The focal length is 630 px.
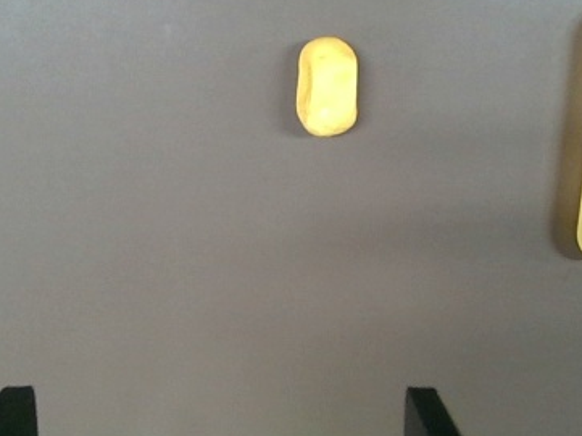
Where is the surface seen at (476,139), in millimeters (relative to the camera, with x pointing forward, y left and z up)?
(637, -187, 79)

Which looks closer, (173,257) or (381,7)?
(381,7)

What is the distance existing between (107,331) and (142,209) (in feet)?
0.47

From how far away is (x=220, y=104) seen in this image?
2.025ft

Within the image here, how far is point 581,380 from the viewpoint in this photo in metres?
0.71

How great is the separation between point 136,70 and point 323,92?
188 mm

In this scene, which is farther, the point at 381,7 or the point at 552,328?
the point at 552,328

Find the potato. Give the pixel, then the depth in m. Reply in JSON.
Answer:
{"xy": [326, 86], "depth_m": 0.566}

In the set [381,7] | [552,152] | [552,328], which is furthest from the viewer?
[552,328]

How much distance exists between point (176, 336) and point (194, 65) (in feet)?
0.95

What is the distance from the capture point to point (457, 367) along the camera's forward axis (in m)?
0.70

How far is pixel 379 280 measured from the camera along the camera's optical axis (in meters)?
0.67

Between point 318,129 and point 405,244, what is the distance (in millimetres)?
164

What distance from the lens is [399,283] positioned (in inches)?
26.49

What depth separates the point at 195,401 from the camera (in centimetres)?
70.0

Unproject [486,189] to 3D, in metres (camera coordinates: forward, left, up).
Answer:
(0.650, -0.200, 0.029)

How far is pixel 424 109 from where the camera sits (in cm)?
62.7

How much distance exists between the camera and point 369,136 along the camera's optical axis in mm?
632
